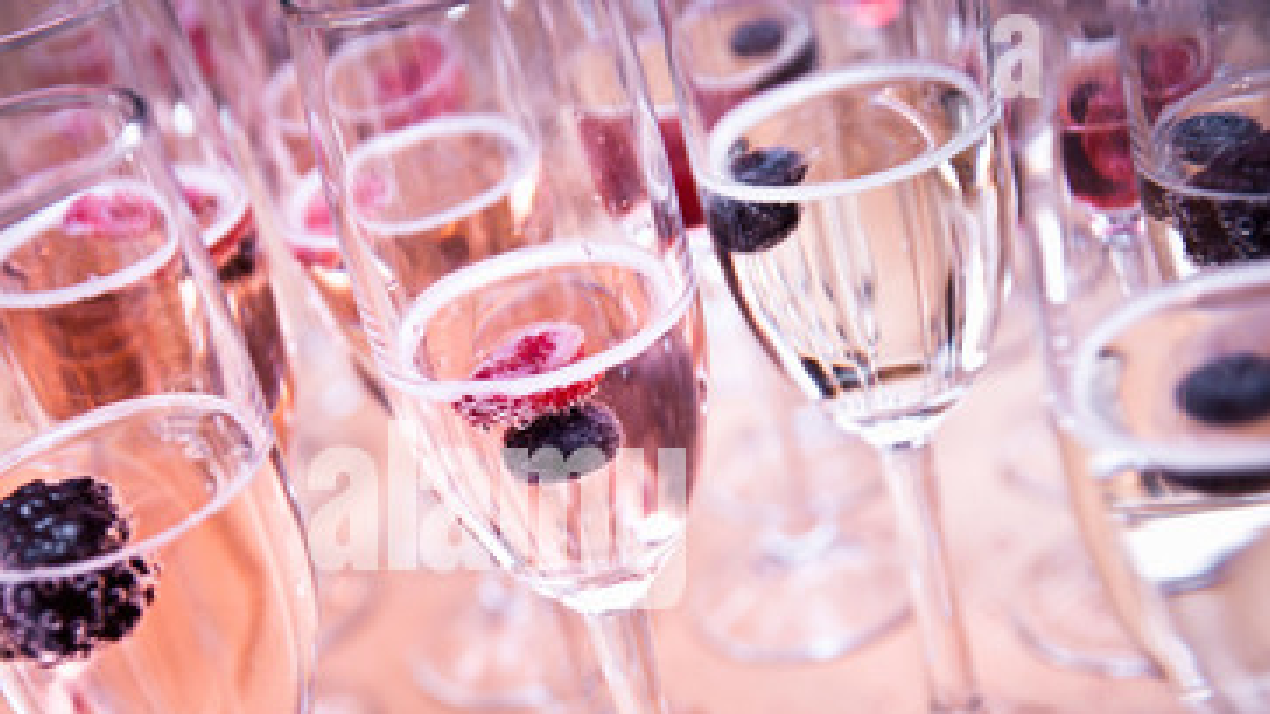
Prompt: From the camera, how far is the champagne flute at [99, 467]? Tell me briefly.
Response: Somewhere near 476 mm.

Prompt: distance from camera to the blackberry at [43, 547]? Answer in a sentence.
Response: It's 461 mm away.

